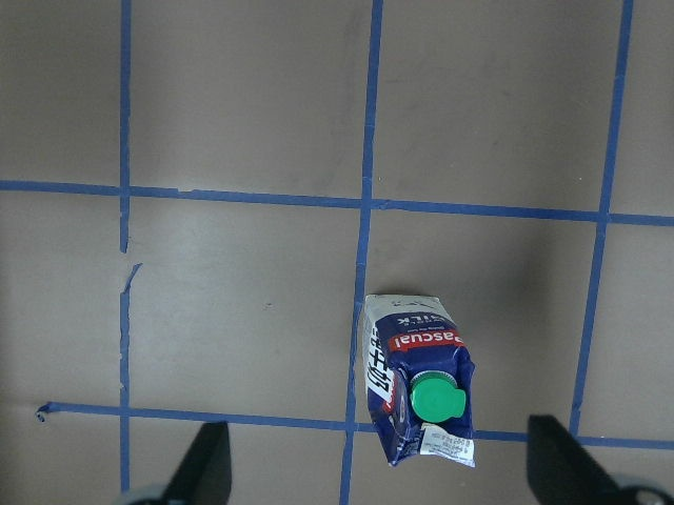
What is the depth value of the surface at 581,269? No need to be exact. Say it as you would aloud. forty-nine centimetres
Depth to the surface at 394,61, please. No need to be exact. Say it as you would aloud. forty-seven centimetres
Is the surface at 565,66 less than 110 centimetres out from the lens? yes
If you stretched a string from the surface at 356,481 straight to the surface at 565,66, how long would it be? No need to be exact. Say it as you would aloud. forty-eight centimetres
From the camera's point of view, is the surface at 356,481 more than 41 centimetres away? yes
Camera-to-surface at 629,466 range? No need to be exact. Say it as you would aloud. fifty-two centimetres
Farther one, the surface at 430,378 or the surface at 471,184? the surface at 471,184
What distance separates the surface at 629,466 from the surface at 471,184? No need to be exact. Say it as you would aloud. thirty-five centimetres
